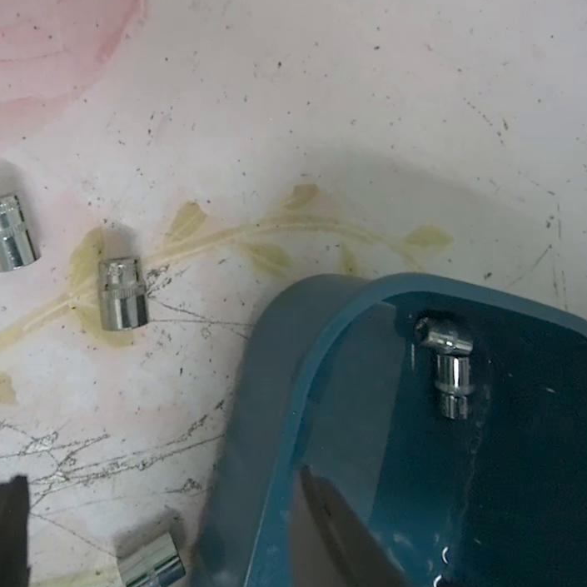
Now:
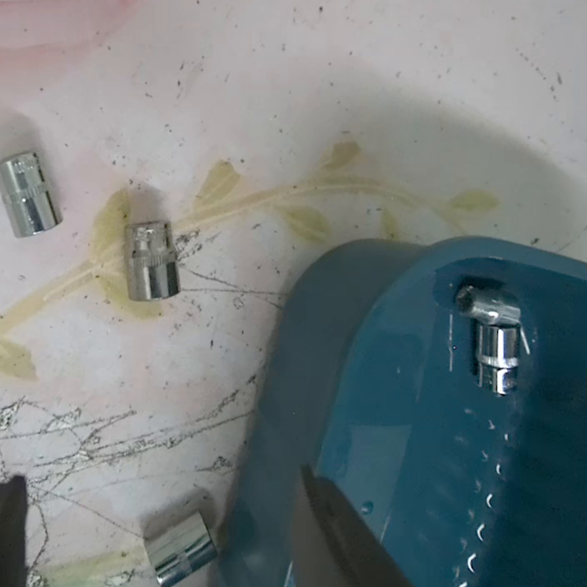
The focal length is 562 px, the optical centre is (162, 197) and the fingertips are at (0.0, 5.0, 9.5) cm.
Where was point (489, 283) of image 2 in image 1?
[445, 315]
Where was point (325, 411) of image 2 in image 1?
[288, 436]
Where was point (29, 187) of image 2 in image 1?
[10, 226]
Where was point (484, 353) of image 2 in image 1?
[441, 381]
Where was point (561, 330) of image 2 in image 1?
[511, 359]
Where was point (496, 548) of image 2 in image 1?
[459, 570]
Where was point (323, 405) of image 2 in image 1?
[286, 429]
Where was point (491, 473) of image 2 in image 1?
[452, 497]
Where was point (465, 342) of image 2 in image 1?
[425, 370]
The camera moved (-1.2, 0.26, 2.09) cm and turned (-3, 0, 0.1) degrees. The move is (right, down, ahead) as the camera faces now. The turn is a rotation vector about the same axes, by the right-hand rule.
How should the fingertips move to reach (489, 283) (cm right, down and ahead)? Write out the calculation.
Same point in image 1: (445, 315)
Lens distortion: small
With the camera's turn undone = (445, 315) rotated by (3, 0, -0.1) degrees = (442, 284)
Parallax in x = 442 - 489 = -47 px
Pixels from centre = 442 - 162 = 280 px
Depth = (focal length * move right - pixels from centre * move ahead) / parallax = (562 * (-1.2) - 280 * 2.09) / (-47) = (-674.4 - 585.2) / (-47) = -1259.6 / (-47) = 26.8 cm
Right of the camera ~ 15.7 cm
Down from the camera ~ 3.9 cm
From the fingertips = (right, down, depth) - fingertips = (15.7, 3.9, 26.8) - (0.0, 5.0, 9.5) = (15.7, -1.1, 17.3) cm
Between the fingers? no
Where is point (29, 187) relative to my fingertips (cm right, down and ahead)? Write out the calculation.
Same point in image 1: (10, 226)
Lens distortion: small
With the camera's turn undone = (10, 226) rotated by (3, 0, -0.1) degrees = (10, 197)
Parallax in x = 10 - 29 = -19 px
Pixels from centre = 10 - 162 = -152 px
Depth = (focal length * move right - pixels from centre * move ahead) / parallax = (562 * (-1.2) - (-152) * 2.09) / (-19) = (-674.4 - (-317.68)) / (-19) = -356.72 / (-19) = 18.8 cm
Right of the camera = (x - centre x) * depth / focal length = (29 - 162) * 18.8 / 562 = -4.4 cm
Down from the camera = (y - centre y) * depth / focal length = (187 - 197) * 18.8 / 562 = -0.3 cm
From the fingertips = (right, down, depth) - fingertips = (-4.4, -0.3, 18.8) - (0.0, 5.0, 9.5) = (-4.4, -5.3, 9.3) cm
Between the fingers? no
